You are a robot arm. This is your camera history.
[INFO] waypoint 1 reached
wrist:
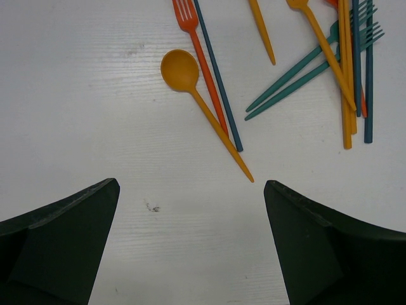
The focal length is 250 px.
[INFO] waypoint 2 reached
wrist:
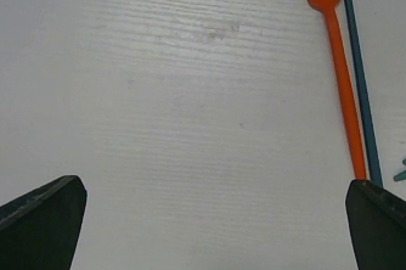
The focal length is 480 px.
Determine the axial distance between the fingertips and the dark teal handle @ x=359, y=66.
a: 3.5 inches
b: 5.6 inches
b
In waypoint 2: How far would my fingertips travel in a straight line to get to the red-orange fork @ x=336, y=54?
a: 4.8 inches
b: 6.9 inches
b
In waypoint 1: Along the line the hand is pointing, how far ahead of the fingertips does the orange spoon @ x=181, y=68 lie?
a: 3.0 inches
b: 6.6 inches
b
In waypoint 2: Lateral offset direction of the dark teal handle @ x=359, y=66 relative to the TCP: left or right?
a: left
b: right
b
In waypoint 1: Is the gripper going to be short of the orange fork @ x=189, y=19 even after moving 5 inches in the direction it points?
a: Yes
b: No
a
